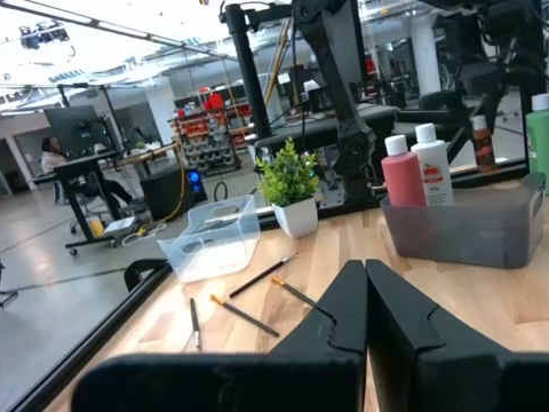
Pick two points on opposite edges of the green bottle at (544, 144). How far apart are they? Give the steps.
True size: about 16.3 cm
Edges: (541, 94), (548, 193)
Apparent size = sqrt((548 - 541)^2 + (193 - 94)^2) = 99 px
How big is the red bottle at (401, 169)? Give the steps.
True size: about 9.6 cm
Edges: (395, 137), (408, 205)
Apparent size = sqrt((408 - 395)^2 + (205 - 137)^2) = 69 px
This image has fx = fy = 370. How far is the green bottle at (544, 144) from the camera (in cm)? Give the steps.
Depth = focal length * true size / apparent size = 370 * 16.3 / 99 = 60.9 cm
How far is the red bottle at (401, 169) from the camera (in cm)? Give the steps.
Depth = focal length * true size / apparent size = 370 * 9.6 / 69 = 51.5 cm
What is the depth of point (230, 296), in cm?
53.9
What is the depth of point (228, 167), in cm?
474.0
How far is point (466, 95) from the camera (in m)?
0.65
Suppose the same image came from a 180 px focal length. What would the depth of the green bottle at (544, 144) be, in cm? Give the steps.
Depth = focal length * true size / apparent size = 180 * 16.3 / 99 = 29.6 cm
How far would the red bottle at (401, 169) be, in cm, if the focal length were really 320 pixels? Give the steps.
Depth = focal length * true size / apparent size = 320 * 9.6 / 69 = 44.5 cm
